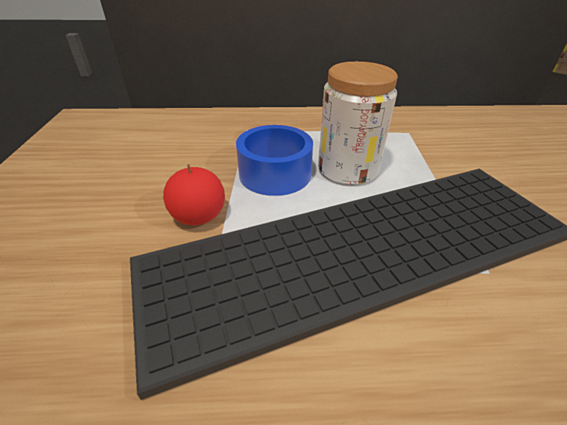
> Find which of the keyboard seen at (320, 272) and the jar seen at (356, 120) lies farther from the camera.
the jar
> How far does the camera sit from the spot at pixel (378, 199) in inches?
14.9 inches
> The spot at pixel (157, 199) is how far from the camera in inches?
15.8 inches
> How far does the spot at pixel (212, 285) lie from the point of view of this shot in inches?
11.4 inches
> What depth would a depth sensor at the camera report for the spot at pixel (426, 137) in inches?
20.8 inches
